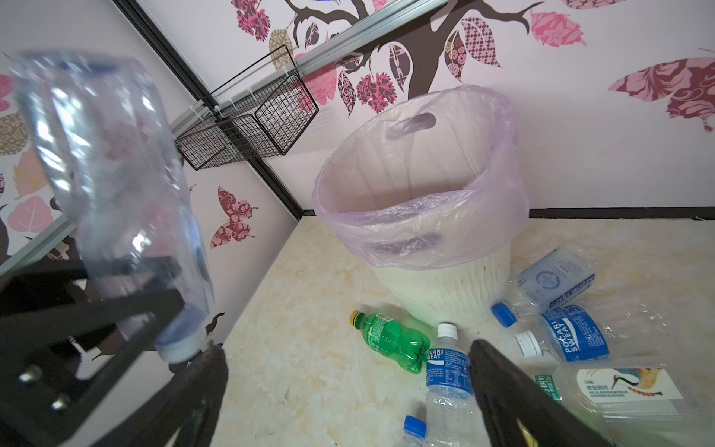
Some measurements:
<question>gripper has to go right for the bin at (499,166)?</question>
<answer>yes</answer>
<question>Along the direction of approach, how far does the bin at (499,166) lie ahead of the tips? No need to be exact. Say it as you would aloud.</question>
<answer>one hundred sixty-two millimetres</answer>
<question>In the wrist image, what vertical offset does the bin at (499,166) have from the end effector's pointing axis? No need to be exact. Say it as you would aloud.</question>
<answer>nineteen millimetres up</answer>
